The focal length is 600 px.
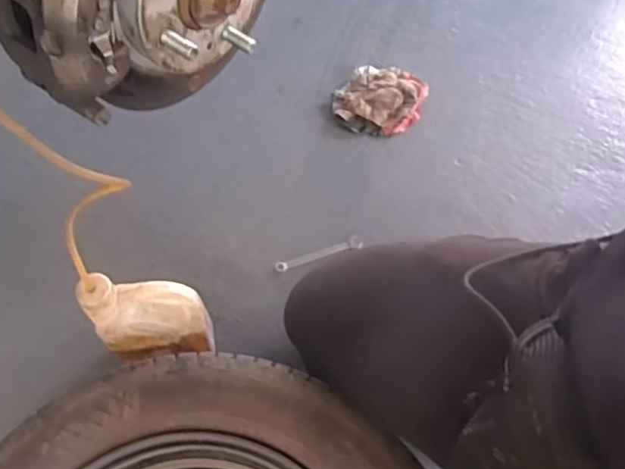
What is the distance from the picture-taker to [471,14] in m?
1.202

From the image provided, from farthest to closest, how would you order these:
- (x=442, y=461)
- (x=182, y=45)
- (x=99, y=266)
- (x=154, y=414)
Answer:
(x=99, y=266)
(x=154, y=414)
(x=442, y=461)
(x=182, y=45)

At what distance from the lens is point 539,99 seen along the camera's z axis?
1.087m

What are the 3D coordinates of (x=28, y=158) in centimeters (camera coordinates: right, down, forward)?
(-49.8, -13.3, 101.2)

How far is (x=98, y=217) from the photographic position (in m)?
0.931

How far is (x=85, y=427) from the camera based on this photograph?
2.005ft

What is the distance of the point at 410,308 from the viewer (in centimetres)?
59.5

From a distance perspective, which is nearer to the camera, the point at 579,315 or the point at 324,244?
the point at 579,315

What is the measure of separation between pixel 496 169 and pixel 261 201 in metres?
0.387

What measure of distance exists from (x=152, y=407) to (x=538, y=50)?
3.113 feet

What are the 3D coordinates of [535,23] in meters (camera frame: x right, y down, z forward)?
(0.424, -0.404, 1.184)

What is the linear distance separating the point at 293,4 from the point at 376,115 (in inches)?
13.97

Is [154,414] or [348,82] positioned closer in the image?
[154,414]

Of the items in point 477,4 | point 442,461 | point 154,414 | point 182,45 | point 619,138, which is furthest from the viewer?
point 477,4

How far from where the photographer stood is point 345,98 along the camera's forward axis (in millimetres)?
1069

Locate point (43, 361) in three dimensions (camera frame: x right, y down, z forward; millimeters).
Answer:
(-391, 185, 833)

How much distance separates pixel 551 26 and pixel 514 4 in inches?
3.50

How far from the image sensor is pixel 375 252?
2.087 ft

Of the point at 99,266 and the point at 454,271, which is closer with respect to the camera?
the point at 454,271

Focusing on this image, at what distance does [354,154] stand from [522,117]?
0.304m

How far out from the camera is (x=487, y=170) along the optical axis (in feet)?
3.277

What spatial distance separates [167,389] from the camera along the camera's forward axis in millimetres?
630

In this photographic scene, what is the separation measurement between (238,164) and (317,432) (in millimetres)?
511
